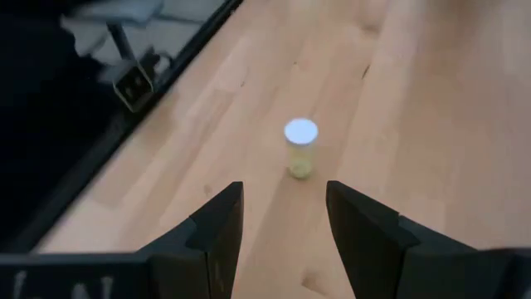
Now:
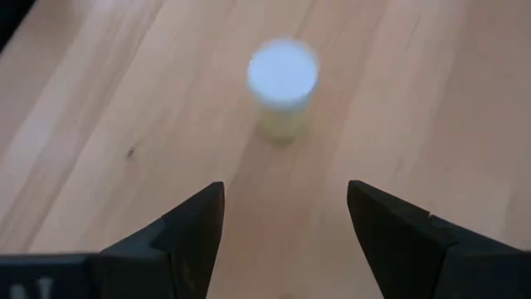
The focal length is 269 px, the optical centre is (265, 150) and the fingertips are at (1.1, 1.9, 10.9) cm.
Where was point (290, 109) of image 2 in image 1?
[304, 146]
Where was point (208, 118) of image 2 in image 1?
[255, 168]
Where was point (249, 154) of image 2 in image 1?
[280, 187]
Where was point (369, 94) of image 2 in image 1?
[352, 152]
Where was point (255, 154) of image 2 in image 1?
[284, 187]
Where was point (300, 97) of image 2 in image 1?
[310, 141]
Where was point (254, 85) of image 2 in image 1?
[285, 135]
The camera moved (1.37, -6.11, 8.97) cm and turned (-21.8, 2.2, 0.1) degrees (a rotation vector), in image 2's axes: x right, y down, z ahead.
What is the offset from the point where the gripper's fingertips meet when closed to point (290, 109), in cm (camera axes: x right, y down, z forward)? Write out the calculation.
Match in image 1: (304, 146)
Lens distortion: small
Corrected for the turn = (304, 146) rotated by (21.8, -2.2, -0.1) degrees = (296, 38)
Disparity in y = 38 - 109 = -71 px
Pixels from centre = 38 - 150 = -112 px
Depth = (focal length * move down - pixels from centre * move ahead) / disparity = (269 * (-6.11) - (-112) * 8.97) / (-71) = (-1643.59 - (-1004.64)) / (-71) = -638.95 / (-71) = 9.0 cm
Right of the camera = (x - centre x) * depth / focal length = (290 - 265) * 9.0 / 269 = 0.8 cm
Down from the camera = (y - centre y) * depth / focal length = (109 - 150) * 9.0 / 269 = -1.4 cm
Offset = (right, down, depth) - fingertips = (0.8, -1.4, 9.0) - (1.1, 1.9, 10.9) = (-0.3, -3.3, -1.9) cm
Between the fingers? no
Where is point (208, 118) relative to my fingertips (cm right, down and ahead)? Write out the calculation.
Match in image 1: (255, 168)
Lens distortion: small
Corrected for the turn = (255, 168) rotated by (21.8, -2.2, -0.1) degrees = (244, 63)
Disparity in y = 63 - 118 = -55 px
Pixels from centre = 63 - 150 = -87 px
Depth = (focal length * move down - pixels from centre * move ahead) / disparity = (269 * (-6.11) - (-87) * 8.97) / (-55) = (-1643.59 - (-780.39)) / (-55) = -863.2 / (-55) = 15.7 cm
Right of the camera = (x - centre x) * depth / focal length = (208 - 265) * 15.7 / 269 = -3.3 cm
Down from the camera = (y - centre y) * depth / focal length = (118 - 150) * 15.7 / 269 = -1.9 cm
Offset = (right, down, depth) - fingertips = (-3.3, -1.9, 15.7) - (1.1, 1.9, 10.9) = (-4.4, -3.8, 4.8) cm
Between the fingers? no
